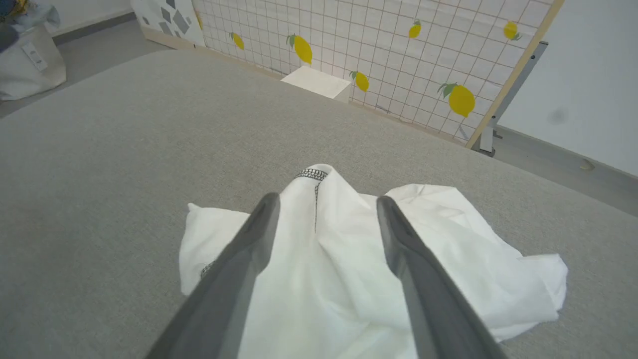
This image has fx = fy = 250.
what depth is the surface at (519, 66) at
630 millimetres
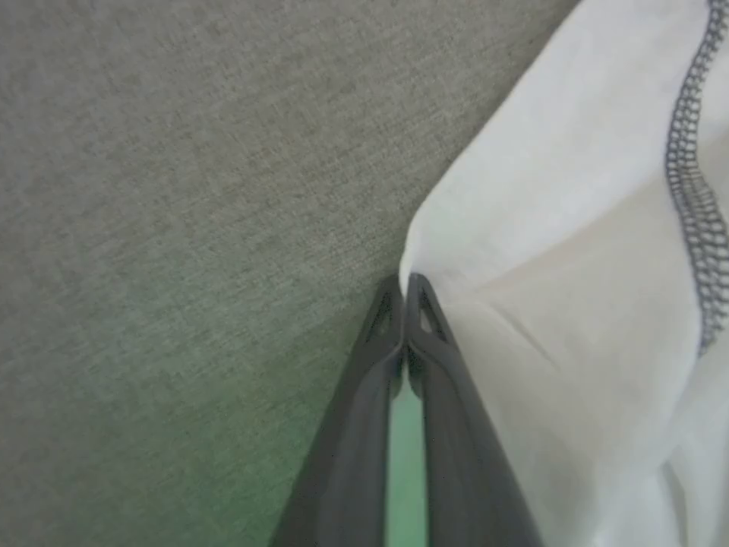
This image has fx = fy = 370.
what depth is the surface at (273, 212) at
92 millimetres
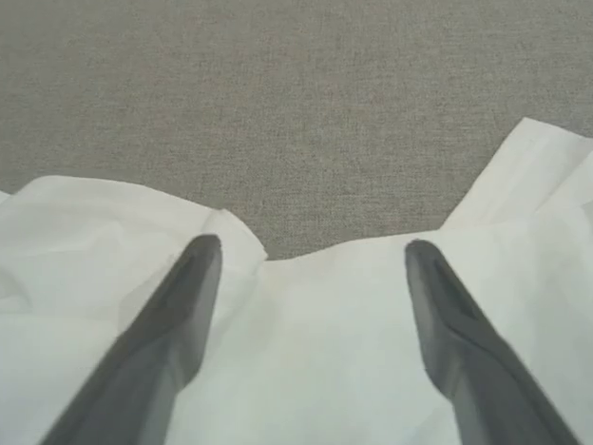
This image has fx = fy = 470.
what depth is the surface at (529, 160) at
195 millimetres
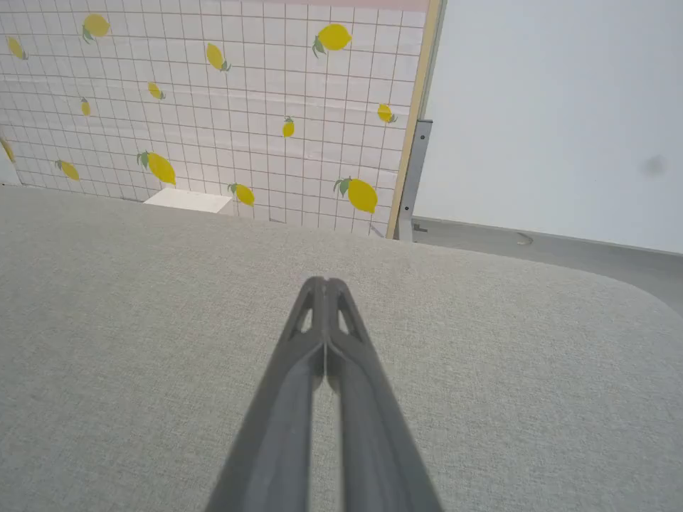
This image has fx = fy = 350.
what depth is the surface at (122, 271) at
336 millimetres
